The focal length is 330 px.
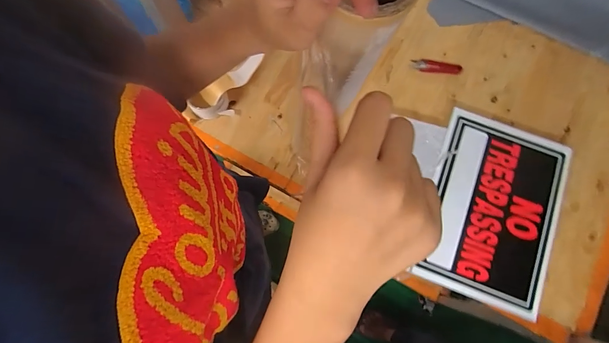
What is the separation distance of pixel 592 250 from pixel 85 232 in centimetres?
88.0

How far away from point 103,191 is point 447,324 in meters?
1.349

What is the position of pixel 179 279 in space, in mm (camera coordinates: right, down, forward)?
(-84, 73, 219)

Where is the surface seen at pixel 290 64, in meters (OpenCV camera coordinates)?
(-0.033, -0.246, 0.748)

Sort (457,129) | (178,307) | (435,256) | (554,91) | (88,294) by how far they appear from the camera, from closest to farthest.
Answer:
(88,294)
(178,307)
(435,256)
(457,129)
(554,91)

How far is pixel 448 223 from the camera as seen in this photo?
63.1cm

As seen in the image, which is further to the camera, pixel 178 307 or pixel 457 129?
pixel 457 129

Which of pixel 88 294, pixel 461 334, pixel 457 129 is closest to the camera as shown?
pixel 88 294

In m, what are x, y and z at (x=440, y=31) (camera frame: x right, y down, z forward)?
(0.329, -0.339, 0.787)

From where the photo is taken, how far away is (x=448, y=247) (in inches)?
24.53

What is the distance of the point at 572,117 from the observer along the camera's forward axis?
29.54 inches

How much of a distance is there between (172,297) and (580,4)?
110.6cm

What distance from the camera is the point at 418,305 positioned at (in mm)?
1330

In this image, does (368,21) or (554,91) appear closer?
(368,21)

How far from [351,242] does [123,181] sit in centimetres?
14.1

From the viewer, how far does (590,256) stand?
671mm

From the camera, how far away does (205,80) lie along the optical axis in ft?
1.058

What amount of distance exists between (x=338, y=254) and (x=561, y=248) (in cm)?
71.8

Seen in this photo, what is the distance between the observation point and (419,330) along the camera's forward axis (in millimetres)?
1241

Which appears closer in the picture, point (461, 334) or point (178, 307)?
point (178, 307)

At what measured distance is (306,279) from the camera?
0.624 ft

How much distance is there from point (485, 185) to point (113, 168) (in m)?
0.664

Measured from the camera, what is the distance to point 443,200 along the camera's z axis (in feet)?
2.094
